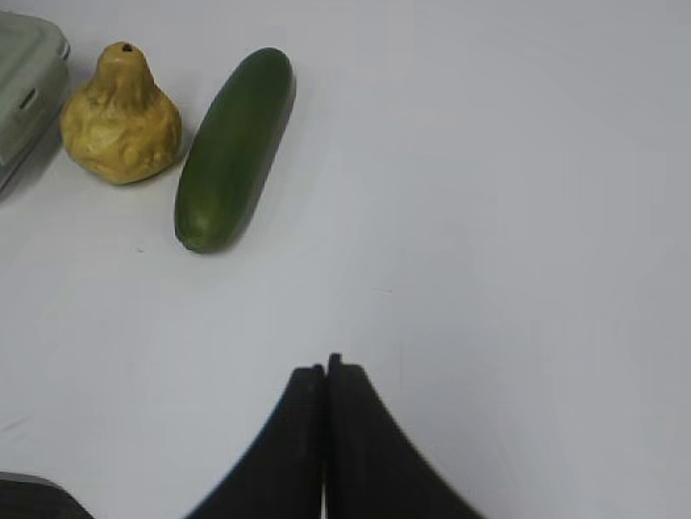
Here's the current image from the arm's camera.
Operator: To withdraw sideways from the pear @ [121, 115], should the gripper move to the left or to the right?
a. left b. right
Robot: b. right
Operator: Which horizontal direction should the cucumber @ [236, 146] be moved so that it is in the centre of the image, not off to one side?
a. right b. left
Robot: a. right
